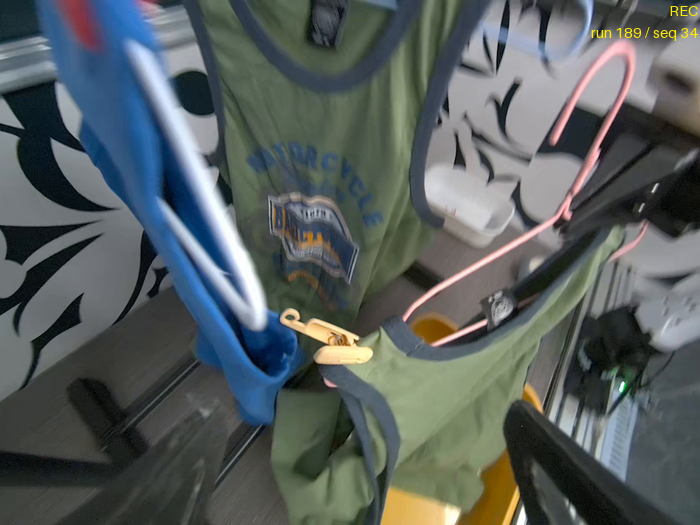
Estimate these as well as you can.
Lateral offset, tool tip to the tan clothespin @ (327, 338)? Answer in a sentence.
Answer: With respect to the gripper tips, the lateral displacement of the tan clothespin @ (327, 338) is 1.0 inches left.
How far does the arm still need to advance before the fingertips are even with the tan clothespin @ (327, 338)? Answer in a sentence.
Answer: Moving straight along its axis, the tool tip reaches the level of the tan clothespin @ (327, 338) after 4.6 inches.
